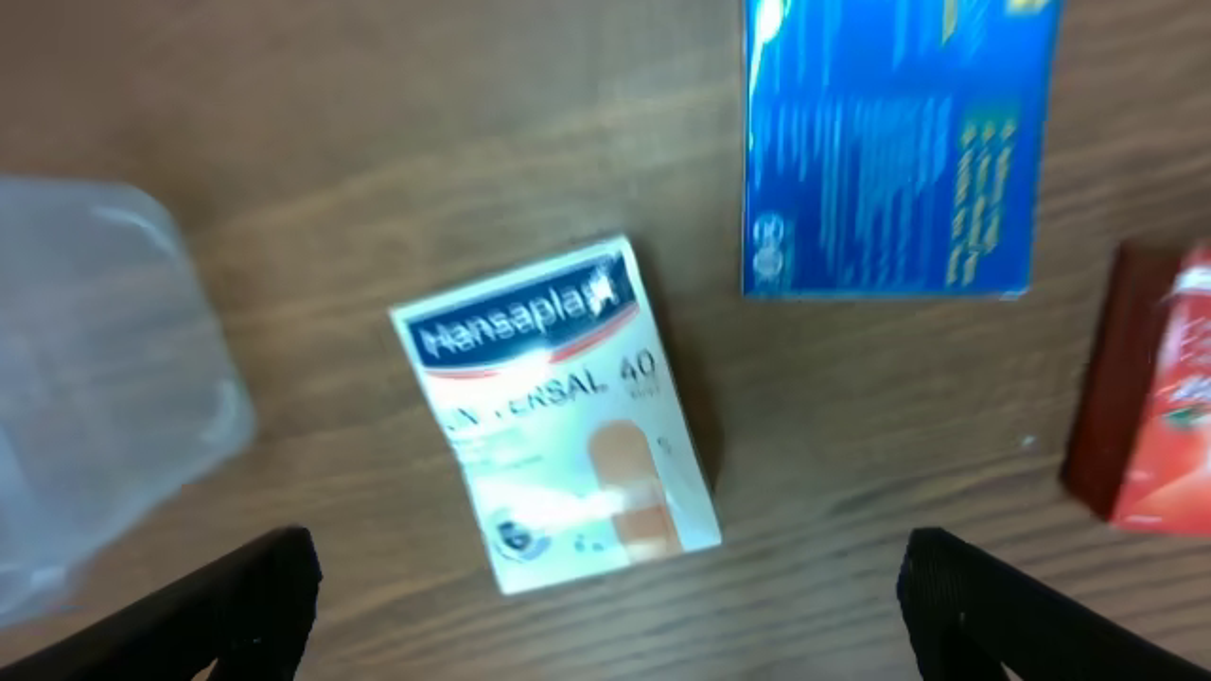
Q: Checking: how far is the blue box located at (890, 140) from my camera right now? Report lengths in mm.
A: 173 millimeters
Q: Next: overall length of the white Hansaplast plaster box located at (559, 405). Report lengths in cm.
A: 10.6 centimeters
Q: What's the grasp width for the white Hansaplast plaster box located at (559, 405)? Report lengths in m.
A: 0.074 meters
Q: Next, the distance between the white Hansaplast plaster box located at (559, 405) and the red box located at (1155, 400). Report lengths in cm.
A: 17.6 centimeters
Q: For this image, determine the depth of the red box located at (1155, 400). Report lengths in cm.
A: 17.7 centimeters
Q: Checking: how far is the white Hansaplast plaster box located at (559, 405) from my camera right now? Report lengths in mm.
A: 194 millimeters
